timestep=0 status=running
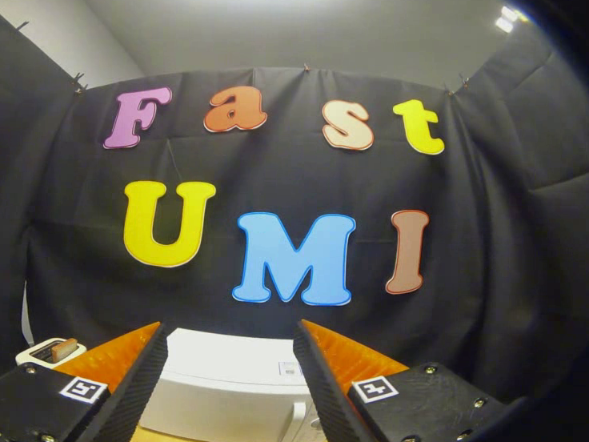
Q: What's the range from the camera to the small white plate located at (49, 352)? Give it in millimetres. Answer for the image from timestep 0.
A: Somewhere near 340mm.
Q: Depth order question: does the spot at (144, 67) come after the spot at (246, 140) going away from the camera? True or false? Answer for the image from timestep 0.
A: True
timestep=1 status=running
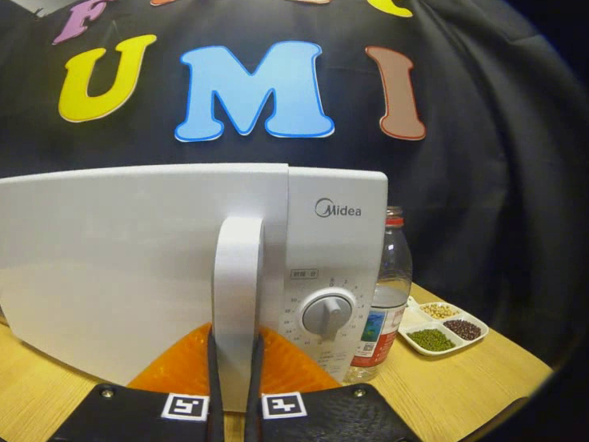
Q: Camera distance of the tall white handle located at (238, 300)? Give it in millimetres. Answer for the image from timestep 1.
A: 113mm, roughly.
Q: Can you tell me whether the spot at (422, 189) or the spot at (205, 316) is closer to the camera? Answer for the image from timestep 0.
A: Pretty sure it's the spot at (205, 316).
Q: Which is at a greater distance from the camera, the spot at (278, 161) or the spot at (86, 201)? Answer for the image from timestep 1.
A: That's the spot at (278, 161).
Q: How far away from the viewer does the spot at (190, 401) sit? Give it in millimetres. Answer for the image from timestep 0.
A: It's 343mm away.
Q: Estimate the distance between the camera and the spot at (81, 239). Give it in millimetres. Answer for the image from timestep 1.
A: Roughly 129mm from the viewpoint.
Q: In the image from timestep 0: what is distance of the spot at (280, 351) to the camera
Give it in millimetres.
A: 549mm from the camera.
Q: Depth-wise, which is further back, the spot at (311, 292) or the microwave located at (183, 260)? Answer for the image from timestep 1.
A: The farther one is the spot at (311, 292).
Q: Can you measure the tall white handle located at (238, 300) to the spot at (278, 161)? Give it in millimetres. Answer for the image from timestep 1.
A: The distance is about 453mm.
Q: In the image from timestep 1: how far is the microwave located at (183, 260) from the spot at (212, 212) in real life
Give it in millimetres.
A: My estimate is 36mm.
